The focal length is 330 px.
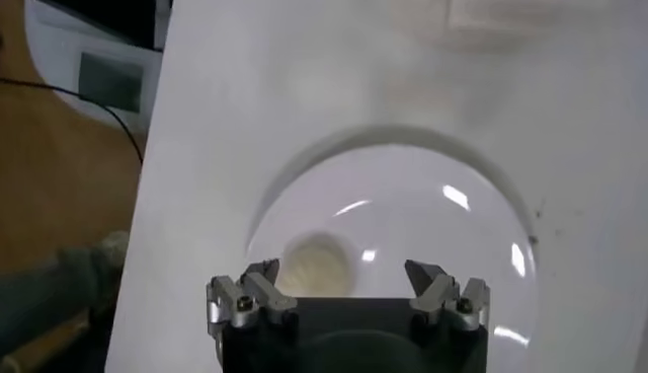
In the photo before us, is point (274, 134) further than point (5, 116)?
No

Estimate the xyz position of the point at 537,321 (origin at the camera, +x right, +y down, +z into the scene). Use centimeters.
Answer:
(24.0, 15.3, 37.7)

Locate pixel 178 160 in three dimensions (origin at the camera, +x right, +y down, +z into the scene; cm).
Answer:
(-16.4, -3.0, 36.3)

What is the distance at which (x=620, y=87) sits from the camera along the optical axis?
0.364m

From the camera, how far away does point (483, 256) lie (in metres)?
0.362

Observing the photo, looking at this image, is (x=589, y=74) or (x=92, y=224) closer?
(x=589, y=74)

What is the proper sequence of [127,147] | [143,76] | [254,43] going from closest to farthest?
1. [254,43]
2. [143,76]
3. [127,147]

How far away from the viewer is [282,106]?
36.1cm

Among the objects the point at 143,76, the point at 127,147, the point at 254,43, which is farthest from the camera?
the point at 127,147

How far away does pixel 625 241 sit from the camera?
0.373 meters

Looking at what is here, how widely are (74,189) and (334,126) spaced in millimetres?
1092

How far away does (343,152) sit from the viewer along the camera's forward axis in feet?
1.109

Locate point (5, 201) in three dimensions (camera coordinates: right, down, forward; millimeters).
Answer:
(-1068, 44, 1091)

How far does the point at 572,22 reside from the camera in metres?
0.360

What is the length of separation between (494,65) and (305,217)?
26.5 cm

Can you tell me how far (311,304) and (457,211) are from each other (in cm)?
24.9

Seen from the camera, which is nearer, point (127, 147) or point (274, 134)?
point (274, 134)

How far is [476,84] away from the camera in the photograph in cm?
36.2

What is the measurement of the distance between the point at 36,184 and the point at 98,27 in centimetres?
64.6

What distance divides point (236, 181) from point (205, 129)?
0.219 feet

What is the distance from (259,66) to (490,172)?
0.280 meters

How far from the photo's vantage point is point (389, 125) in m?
0.363

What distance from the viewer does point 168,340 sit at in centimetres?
37.3
